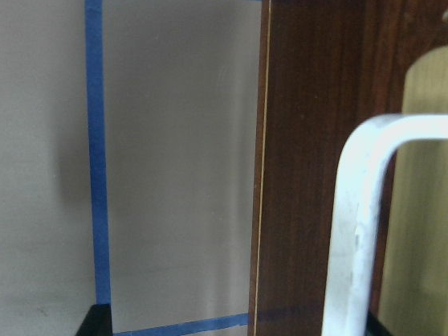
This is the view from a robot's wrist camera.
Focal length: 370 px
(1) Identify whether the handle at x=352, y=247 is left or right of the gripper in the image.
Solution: Right.
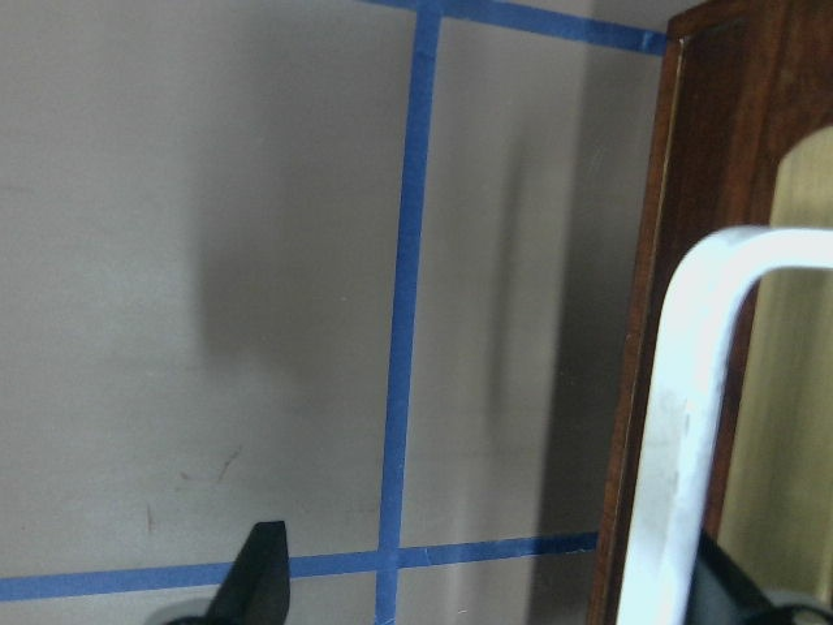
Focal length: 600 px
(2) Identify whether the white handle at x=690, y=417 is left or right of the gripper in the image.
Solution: Right.
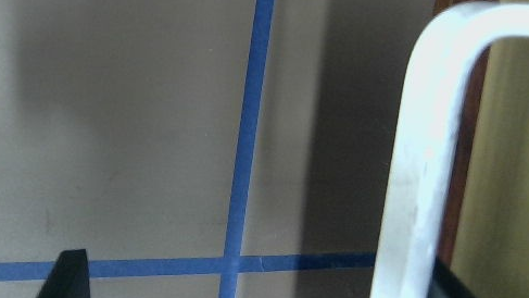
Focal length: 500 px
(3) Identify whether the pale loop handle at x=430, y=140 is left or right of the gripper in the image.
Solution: Right.
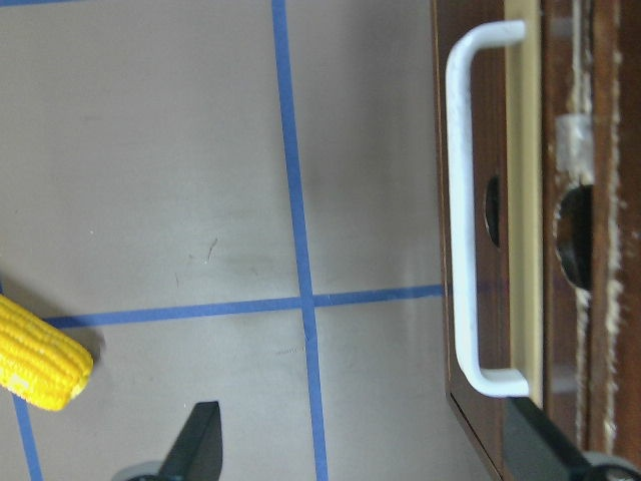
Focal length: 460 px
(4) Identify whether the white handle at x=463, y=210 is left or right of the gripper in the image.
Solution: Right.
